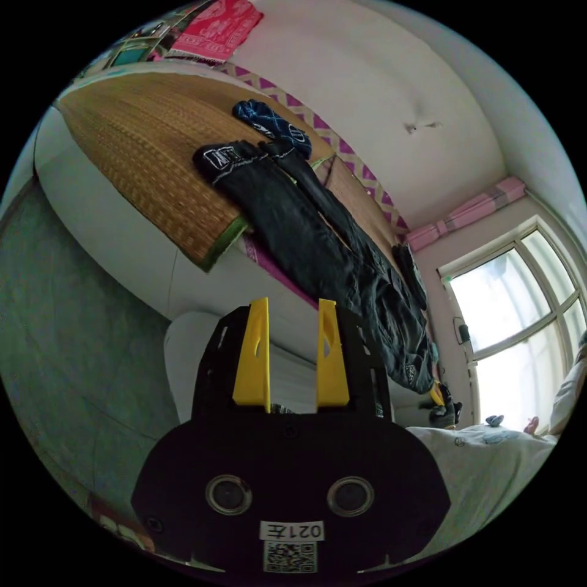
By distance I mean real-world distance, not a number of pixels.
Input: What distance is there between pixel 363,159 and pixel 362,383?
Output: about 97.9 inches
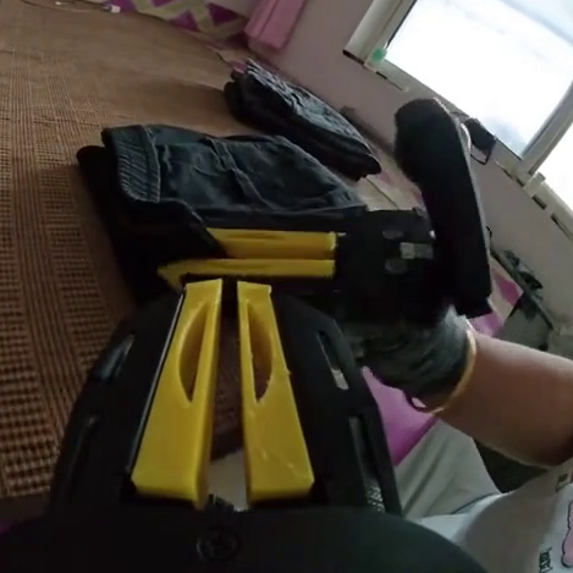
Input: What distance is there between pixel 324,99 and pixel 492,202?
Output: about 40.8 inches
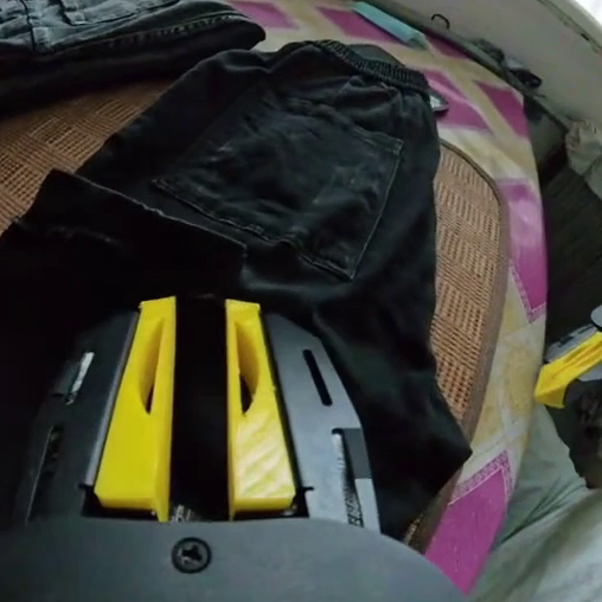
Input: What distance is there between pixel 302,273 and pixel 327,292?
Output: about 0.9 inches
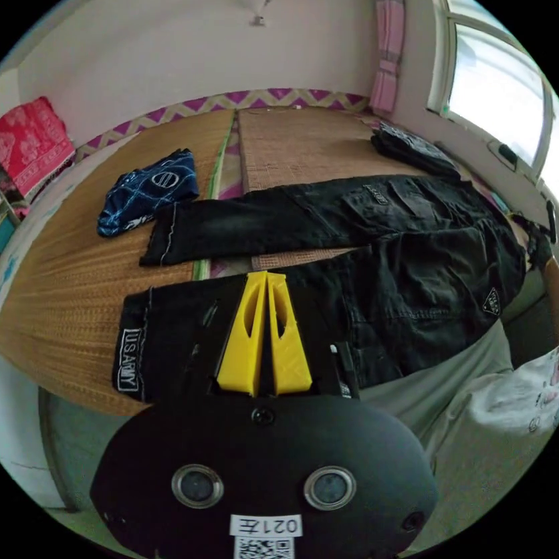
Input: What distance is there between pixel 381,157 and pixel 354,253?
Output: about 25.4 inches
